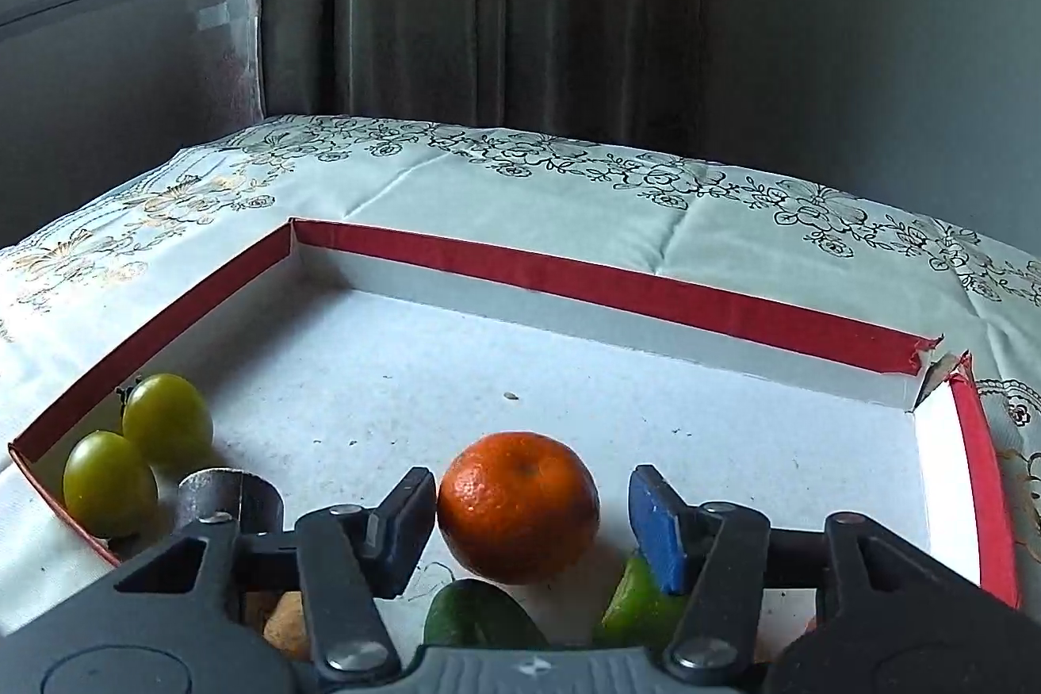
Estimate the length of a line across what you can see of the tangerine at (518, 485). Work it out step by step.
Real span ≈ 3.6 cm
Edge pixels: (518, 431), (518, 584)
Span in the image = 584 - 431 = 153 px
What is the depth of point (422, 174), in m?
0.428
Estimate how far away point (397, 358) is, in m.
0.249
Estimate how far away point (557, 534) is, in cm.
12.6
